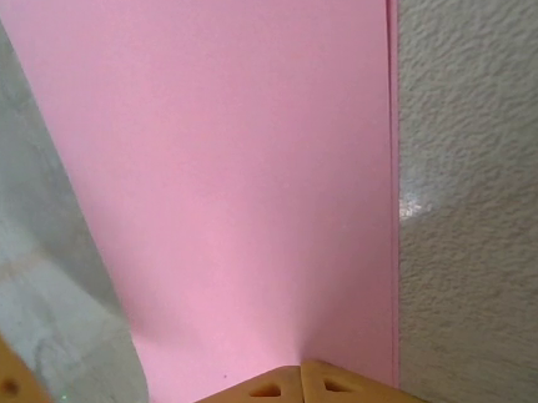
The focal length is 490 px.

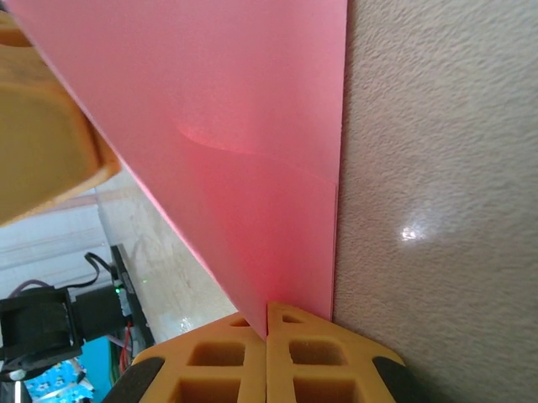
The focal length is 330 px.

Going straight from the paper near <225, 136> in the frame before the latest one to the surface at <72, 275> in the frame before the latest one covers 14 centimeters.
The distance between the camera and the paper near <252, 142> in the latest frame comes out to 8 centimeters.
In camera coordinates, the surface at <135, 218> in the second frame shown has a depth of 30 centimeters.
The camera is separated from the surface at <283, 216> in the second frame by 8 centimeters.
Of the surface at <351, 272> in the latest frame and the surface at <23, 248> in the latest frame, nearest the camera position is the surface at <351, 272> in the latest frame.
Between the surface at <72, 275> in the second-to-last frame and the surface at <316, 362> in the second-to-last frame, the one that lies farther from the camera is the surface at <72, 275> in the second-to-last frame.
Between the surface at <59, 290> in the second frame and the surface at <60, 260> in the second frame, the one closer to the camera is the surface at <59, 290> in the second frame.
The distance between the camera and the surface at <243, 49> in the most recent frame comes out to 7 centimeters.
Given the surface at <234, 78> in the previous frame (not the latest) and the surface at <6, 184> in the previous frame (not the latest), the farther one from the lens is the surface at <6, 184> in the previous frame (not the latest).
